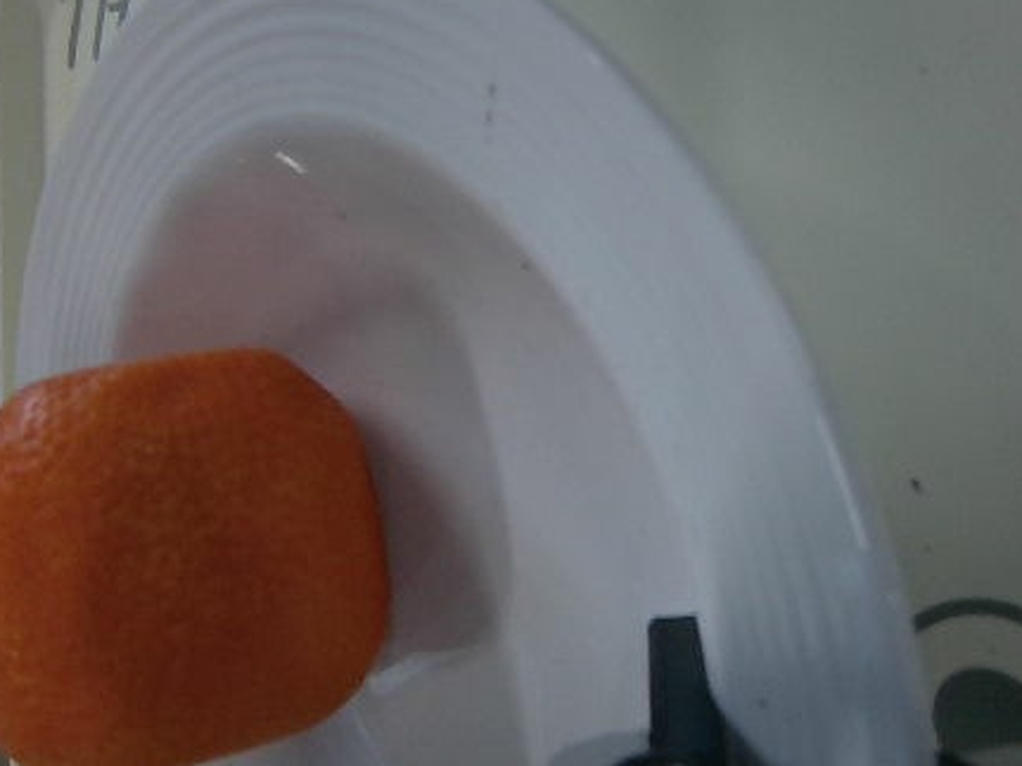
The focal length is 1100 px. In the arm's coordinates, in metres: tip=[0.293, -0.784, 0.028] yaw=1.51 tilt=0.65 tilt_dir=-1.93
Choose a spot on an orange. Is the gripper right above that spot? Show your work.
Orange: pixel (164, 534)
Spot straight below the gripper: (784, 657)
Gap right in the image ≈ -0.070 m
Gap up in the image ≈ 0.023 m
Image right, in the arm's axes = (cos(yaw), sin(yaw)) = (cos(1.51), sin(1.51)) = (0.061, 0.998)
Image up, in the arm's axes = (-sin(yaw), cos(yaw)) = (-0.998, 0.061)
Move = gap right · image right + gap up · image up = -0.070 · (0.061, 0.998) + 0.023 · (-0.998, 0.061) = (-0.027, -0.068) m
Target = tip + move = (0.293, -0.784) + (-0.027, -0.068) = (0.266, -0.852) m
Distance to move = √((-0.027)² + (-0.068)²) = 0.073 m
Lined up (within 0.02 m)? 0.073 ≥ 0.02, so no
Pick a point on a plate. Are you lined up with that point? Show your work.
Plate: pixel (349, 155)
Spot straight below the gripper: (784, 657)
Gap right in the image ≈ -0.040 m
Gap up in the image ≈ 0.079 m
Image right, in the arm's axes = (cos(yaw), sin(yaw)) = (cos(1.51), sin(1.51)) = (0.061, 0.998)
Image up, in the arm's axes = (-sin(yaw), cos(yaw)) = (-0.998, 0.061)
Move = gap right · image right + gap up · image up = -0.040 · (0.061, 0.998) + 0.079 · (-0.998, 0.061) = (-0.081, -0.035) m
Target = tip + move = (0.293, -0.784) + (-0.081, -0.035) = (0.212, -0.819) m
Distance to move = √((-0.081)² + (-0.035)²) = 0.088 m
Lined up (within 0.02 m)? 0.088 ≥ 0.02, so no
